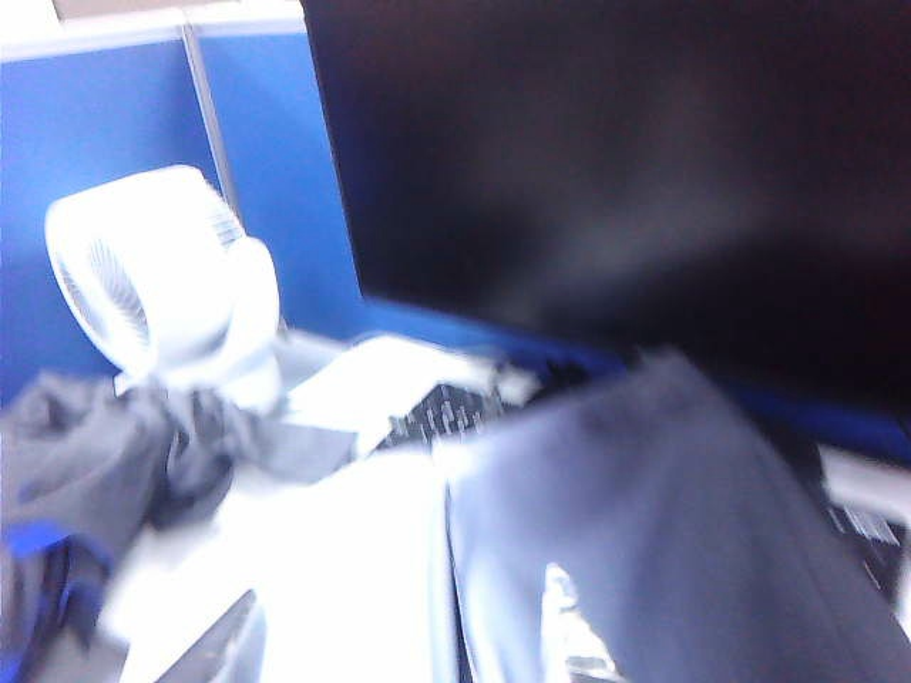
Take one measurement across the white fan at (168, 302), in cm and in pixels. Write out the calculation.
True size ≈ 23.9 cm
Edge pixels: (84, 331), (274, 268)
Size in pixels = √((274 - 84)² + (331 - 268)²) = 200 px
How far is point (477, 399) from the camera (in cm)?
67.6
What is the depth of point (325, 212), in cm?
82.4
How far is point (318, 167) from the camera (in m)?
0.80
